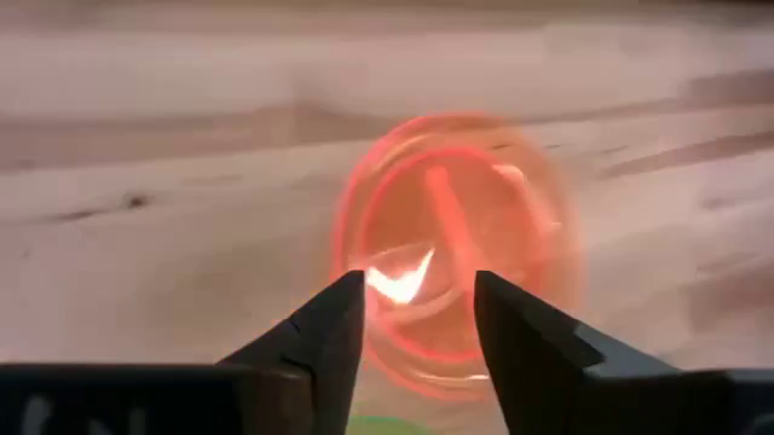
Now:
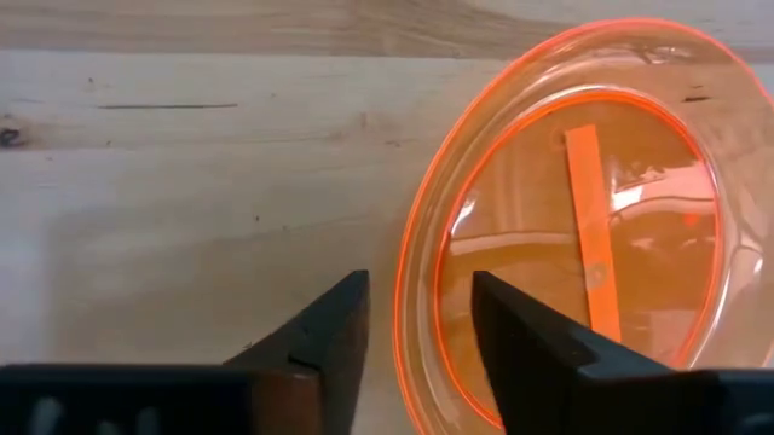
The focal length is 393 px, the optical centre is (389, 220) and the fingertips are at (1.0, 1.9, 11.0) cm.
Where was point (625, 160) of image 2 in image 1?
[466, 184]
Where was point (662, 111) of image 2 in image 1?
[481, 156]
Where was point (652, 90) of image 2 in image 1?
[472, 145]
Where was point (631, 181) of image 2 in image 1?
[473, 196]
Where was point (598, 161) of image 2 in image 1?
[450, 186]
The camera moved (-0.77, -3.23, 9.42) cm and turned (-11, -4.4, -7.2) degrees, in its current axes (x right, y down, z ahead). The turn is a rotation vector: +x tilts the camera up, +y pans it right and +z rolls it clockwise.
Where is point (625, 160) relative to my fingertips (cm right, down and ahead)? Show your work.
Match in image 1: (466, 184)
Lens distortion: small
Without the rotation = (466, 184) rotated by (11, 4.4, 7.2) degrees = (510, 117)
Shift in x = 510 - 625 = -115 px
Pixels from centre = 510 - 389 = 121 px
Depth = (focal length × move right - pixels from centre × move ahead) / shift = (393 × (-0.77) - 121 × 9.42) / (-115) = (-302.61 - 1139.82) / (-115) = -1442.43 / (-115) = 12.5 cm
Right of the camera = (x - centre x) × depth / focal length = (625 - 389) × 12.5 / 393 = 7.5 cm
Down from the camera = (y - centre y) × depth / focal length = (160 - 220) × 12.5 / 393 = -1.9 cm
Offset = (right, down, depth) - fingertips = (7.5, -1.9, 12.5) - (1.0, 1.9, 11.0) = (6.5, -3.8, 1.5) cm
Would closing now pinch that exact spot? no
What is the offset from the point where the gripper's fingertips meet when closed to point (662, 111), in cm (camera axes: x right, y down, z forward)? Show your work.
Match in image 1: (481, 156)
Lens distortion: small
Without the rotation = (481, 156) rotated by (11, 4.4, 7.2) degrees = (532, 88)
Shift in x = 532 - 662 = -130 px
Pixels from centre = 532 - 389 = 143 px
Depth = (focal length × move right - pixels from centre × move ahead) / shift = (393 × (-0.77) - 143 × 9.42) / (-130) = (-302.61 - 1347.06) / (-130) = -1649.67 / (-130) = 12.7 cm
Right of the camera = (x - centre x) × depth / focal length = (662 - 389) × 12.7 / 393 = 8.8 cm
Down from the camera = (y - centre y) × depth / focal length = (111 - 220) × 12.7 / 393 = -3.5 cm
Offset = (right, down, depth) - fingertips = (8.8, -3.5, 12.7) - (1.0, 1.9, 11.0) = (7.8, -5.4, 1.7) cm
Would closing now pinch that exact spot? no
